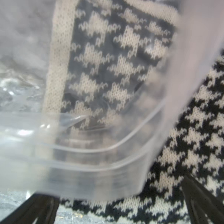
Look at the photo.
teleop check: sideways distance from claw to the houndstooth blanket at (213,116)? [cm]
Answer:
Right by 10.4 centimeters.
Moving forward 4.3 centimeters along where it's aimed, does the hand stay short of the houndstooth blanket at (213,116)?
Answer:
Yes.
